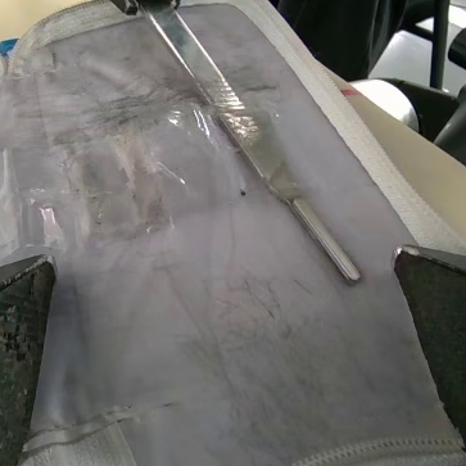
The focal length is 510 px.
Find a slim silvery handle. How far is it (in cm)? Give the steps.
Position in the image: (301, 206)
Endpoints: (295, 199), (356, 281)
Apparent size = sqrt((356 - 295)**2 + (281 - 199)**2) = 102 px
Physical size ~ 2.2 cm
Depth = focal length * physical size / apparent size = 510 * 2.2 / 102 = 11.0 cm
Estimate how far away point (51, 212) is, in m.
0.112
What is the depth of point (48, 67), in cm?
15.0
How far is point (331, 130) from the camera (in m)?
0.128
